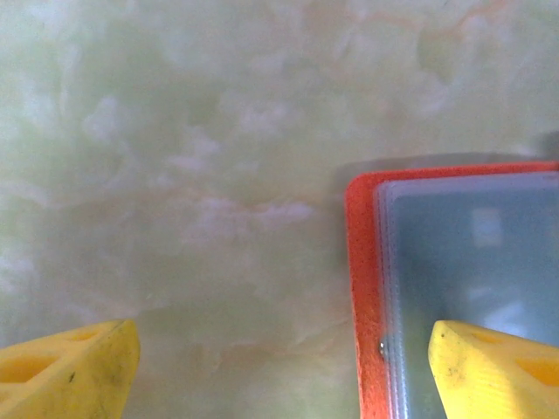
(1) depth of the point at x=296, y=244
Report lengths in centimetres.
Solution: Around 10.8 cm
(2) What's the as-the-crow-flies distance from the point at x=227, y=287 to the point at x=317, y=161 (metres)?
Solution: Around 0.049 m
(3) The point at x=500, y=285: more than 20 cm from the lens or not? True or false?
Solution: False
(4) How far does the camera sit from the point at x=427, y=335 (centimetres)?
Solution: Around 10.6 cm
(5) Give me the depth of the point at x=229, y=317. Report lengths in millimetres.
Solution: Around 105 mm
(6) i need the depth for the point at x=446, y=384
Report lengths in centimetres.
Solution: Around 8.5 cm
